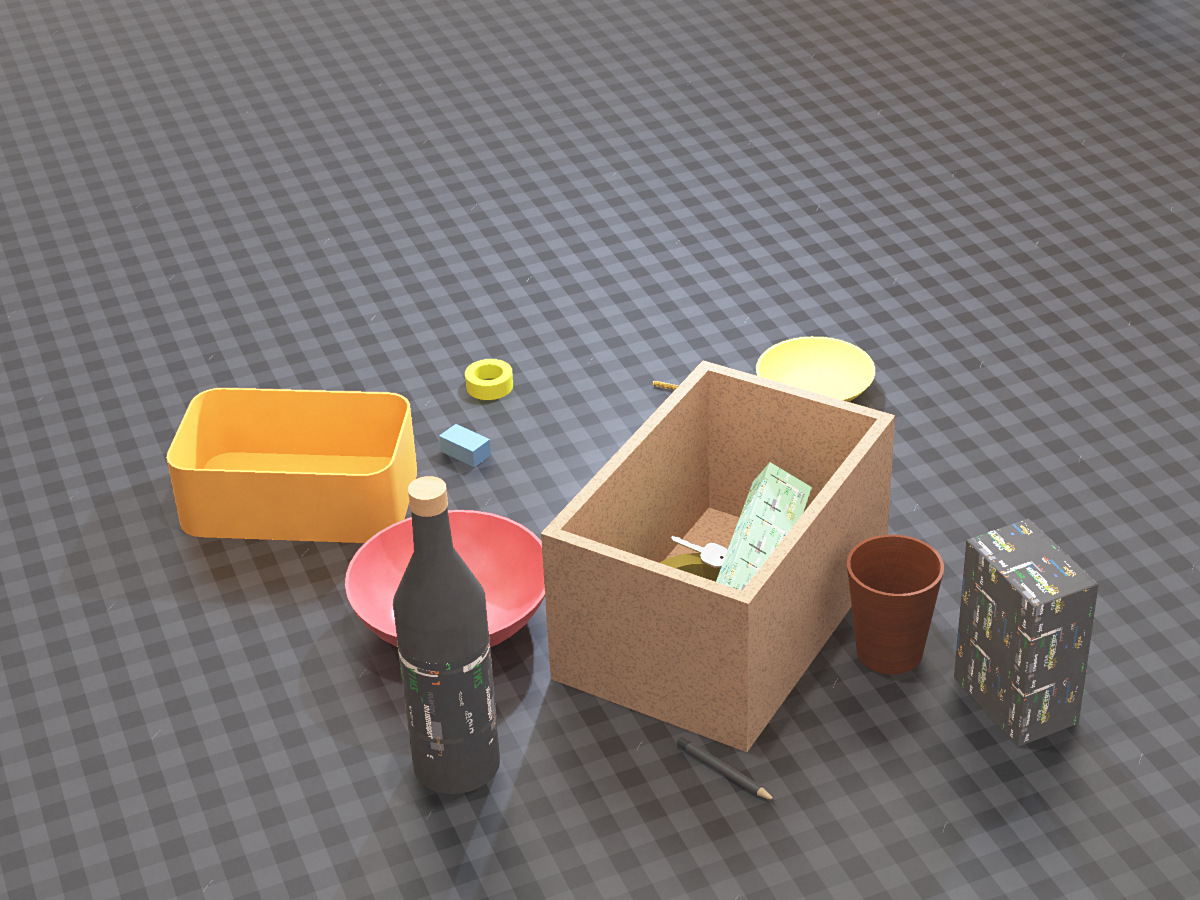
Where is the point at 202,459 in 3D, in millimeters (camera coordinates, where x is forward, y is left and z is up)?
(2123, 415, -10)

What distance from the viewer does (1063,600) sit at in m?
1.68

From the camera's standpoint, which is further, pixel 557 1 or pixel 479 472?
pixel 557 1

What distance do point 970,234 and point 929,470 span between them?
484mm

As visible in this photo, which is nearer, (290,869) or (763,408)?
(290,869)

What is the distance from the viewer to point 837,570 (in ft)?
6.07

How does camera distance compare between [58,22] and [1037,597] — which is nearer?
[1037,597]

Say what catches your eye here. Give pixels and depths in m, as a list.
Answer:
- pen (723, 768): 1.742 m
- block (465, 445): 2.114 m

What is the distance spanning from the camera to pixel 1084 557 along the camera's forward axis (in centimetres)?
196.5

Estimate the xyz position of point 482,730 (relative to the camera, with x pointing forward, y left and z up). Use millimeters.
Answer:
(1713, 99, -237)

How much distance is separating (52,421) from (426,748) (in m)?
0.73

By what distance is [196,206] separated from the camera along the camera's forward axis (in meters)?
2.59

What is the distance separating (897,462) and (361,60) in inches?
46.85

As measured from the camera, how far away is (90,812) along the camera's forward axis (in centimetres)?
173.8

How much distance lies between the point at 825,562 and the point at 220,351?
83.4 cm

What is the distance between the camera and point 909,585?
1.85m

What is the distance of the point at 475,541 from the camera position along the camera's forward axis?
6.463 feet

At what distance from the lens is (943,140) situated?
265.9cm
